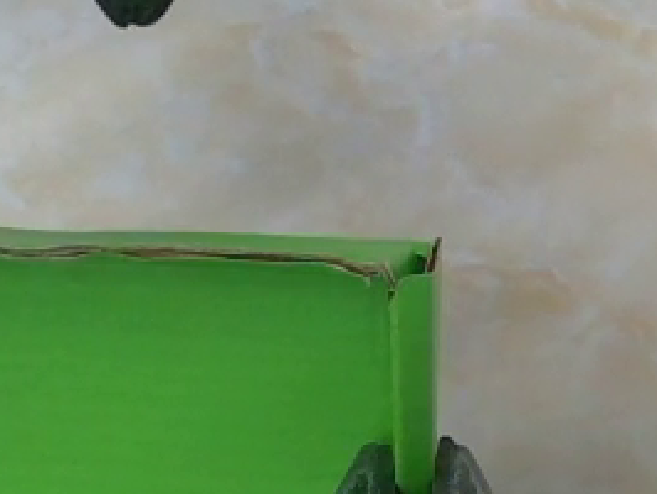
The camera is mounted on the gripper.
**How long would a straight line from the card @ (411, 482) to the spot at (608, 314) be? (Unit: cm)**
~15.2 cm.

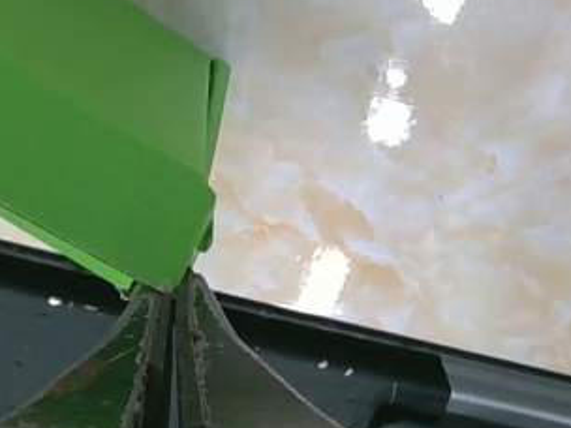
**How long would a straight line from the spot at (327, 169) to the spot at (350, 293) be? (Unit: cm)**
~5.2 cm.

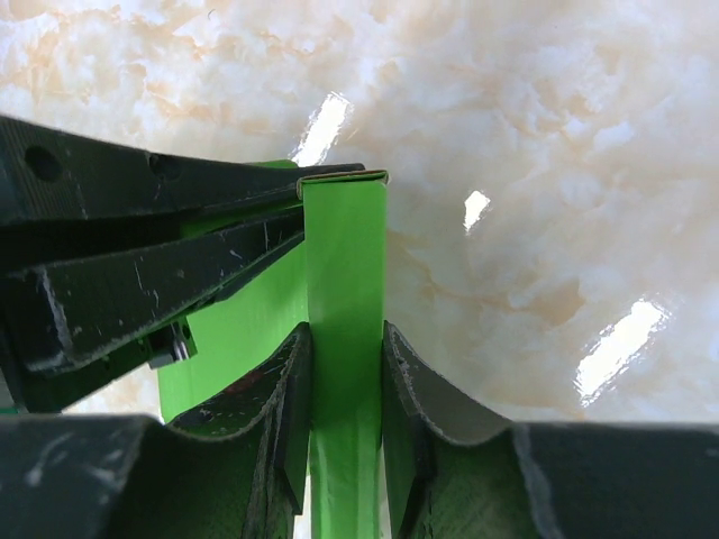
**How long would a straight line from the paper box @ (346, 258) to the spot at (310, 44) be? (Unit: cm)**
~12.8 cm.

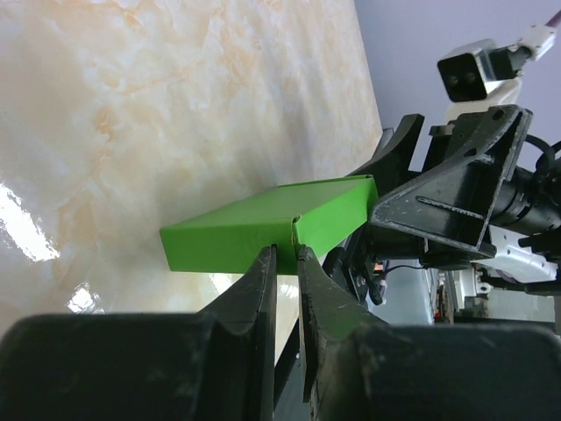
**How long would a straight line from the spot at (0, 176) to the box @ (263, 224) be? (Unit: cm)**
~9.9 cm.

